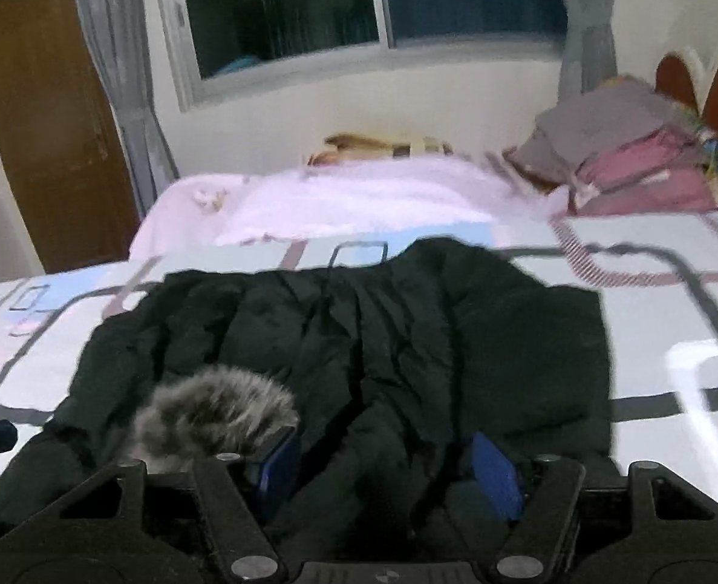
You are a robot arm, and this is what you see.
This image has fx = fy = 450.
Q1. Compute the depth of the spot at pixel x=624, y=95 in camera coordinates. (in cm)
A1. 127 centimeters.

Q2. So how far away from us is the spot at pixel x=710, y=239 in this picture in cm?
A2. 45 centimeters.

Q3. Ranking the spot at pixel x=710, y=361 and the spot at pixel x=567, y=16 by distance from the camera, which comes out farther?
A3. The spot at pixel x=567, y=16.

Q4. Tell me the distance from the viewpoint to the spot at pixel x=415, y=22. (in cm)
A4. 155 centimeters.

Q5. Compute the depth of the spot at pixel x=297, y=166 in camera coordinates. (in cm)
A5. 181 centimeters.

